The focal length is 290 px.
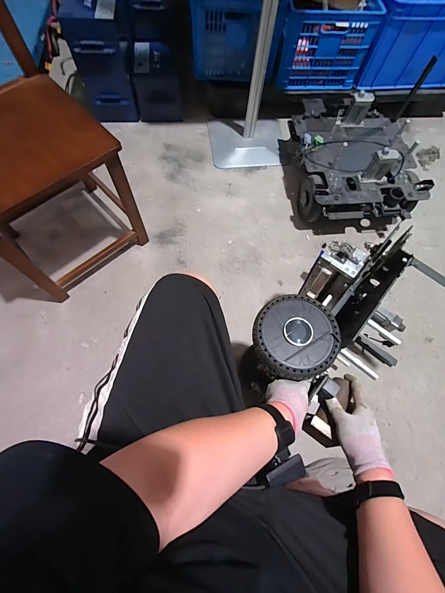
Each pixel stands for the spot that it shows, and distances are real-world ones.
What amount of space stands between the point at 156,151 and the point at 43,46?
0.570 meters

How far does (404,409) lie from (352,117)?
1049 mm

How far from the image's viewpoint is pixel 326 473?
2.477ft

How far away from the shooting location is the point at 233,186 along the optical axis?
1.190 metres

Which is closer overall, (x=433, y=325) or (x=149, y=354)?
(x=149, y=354)

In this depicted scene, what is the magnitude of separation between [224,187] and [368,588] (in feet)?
3.872

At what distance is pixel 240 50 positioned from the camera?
112.0 centimetres

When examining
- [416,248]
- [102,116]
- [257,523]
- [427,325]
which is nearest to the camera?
[257,523]

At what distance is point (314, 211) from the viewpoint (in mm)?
1046

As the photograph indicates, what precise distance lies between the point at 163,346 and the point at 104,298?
64.0cm

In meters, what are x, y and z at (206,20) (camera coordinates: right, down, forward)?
(-0.057, -0.991, 1.023)

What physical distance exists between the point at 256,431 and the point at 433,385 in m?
0.845

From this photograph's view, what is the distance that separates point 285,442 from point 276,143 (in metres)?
1.247

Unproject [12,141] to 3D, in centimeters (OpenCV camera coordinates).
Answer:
(-48.6, -35.8, 65.9)

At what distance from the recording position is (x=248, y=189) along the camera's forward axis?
1191 millimetres

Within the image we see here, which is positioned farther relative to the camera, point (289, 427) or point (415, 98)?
point (415, 98)

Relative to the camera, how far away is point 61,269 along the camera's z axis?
981 mm

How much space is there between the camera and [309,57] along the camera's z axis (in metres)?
1.112

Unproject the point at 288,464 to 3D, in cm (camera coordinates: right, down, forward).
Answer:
(9.6, 24.8, 42.0)

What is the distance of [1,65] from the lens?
1157mm

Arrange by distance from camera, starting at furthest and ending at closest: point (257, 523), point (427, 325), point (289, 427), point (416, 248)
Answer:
1. point (416, 248)
2. point (427, 325)
3. point (289, 427)
4. point (257, 523)

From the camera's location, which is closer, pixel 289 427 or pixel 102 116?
pixel 289 427

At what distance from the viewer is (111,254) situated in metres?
1.016
